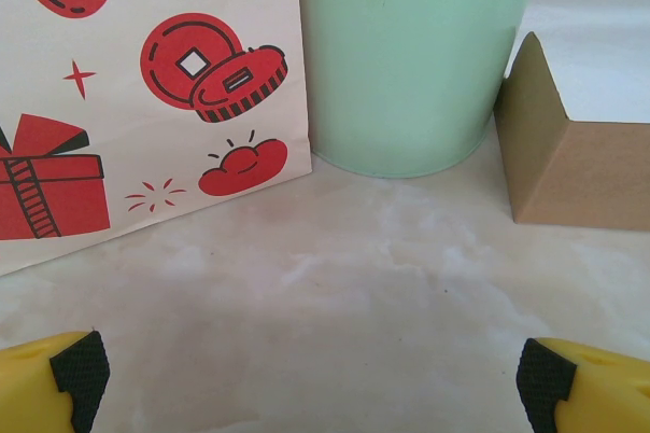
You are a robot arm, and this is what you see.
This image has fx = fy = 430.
The end-effector-frame vertical offset from the gripper line to the paper bag near (132, 80) comes out to 4.7 cm up.
The off-center distance of the paper bag near (132, 80) from the gripper centerline is 5.9 cm left.
Moving straight along its axis, the tool tip reaches the level of the paper bag near (132, 80) after 7.3 cm.
